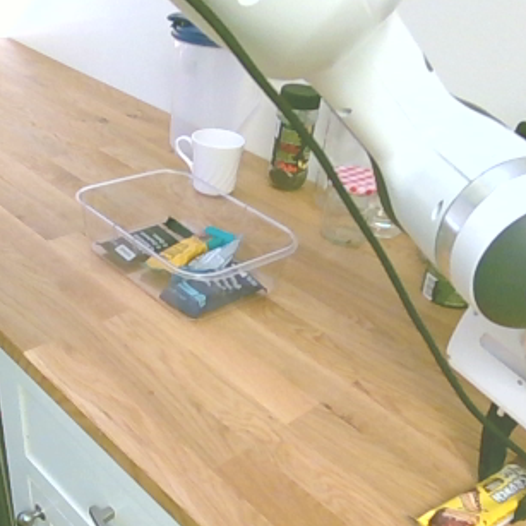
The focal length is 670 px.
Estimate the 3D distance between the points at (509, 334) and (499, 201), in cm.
18.1
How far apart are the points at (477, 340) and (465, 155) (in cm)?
19.4
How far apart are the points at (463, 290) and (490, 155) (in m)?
0.082
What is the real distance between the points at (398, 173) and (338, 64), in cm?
17.4
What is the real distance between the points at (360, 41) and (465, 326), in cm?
34.3
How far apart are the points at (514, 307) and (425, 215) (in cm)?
8.4
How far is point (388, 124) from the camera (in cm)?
41.9
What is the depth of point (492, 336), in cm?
54.1
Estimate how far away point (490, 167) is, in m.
0.390
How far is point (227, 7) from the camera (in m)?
0.251
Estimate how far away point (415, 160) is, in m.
0.435
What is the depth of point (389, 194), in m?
0.459
